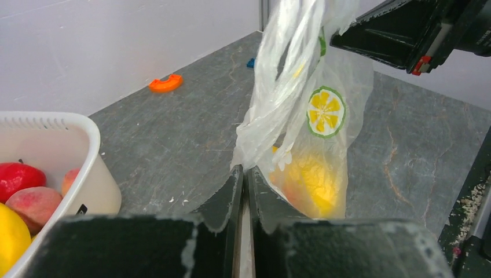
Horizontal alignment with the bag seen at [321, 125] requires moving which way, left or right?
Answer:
Right
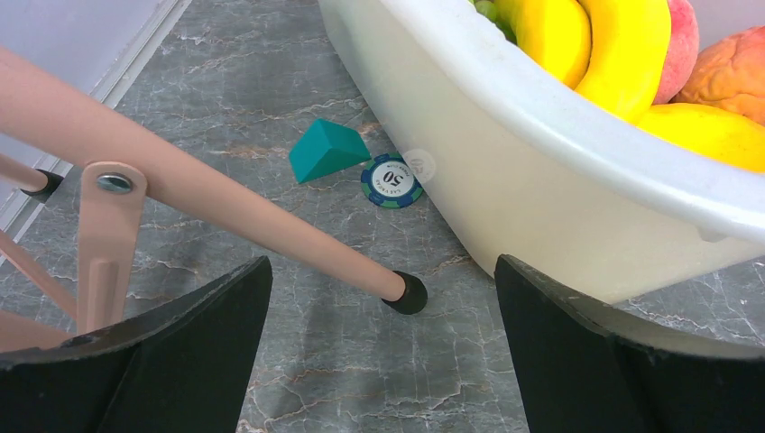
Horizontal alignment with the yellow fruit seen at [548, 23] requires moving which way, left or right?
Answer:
Right
